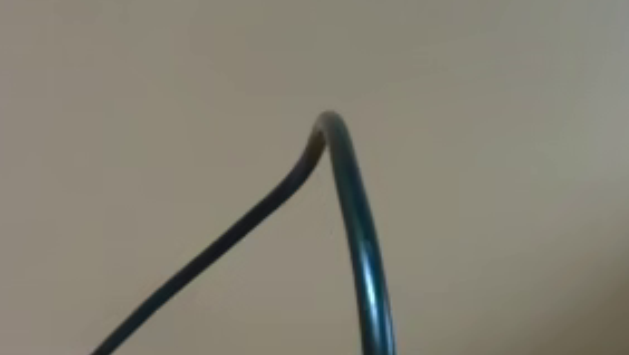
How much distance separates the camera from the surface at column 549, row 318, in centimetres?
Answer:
76.7
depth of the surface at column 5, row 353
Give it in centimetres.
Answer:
59.1
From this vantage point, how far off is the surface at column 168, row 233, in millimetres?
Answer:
557
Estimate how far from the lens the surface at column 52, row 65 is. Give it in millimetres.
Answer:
449
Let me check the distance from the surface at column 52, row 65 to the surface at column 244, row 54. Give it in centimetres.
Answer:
11.5
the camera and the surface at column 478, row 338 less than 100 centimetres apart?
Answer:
yep
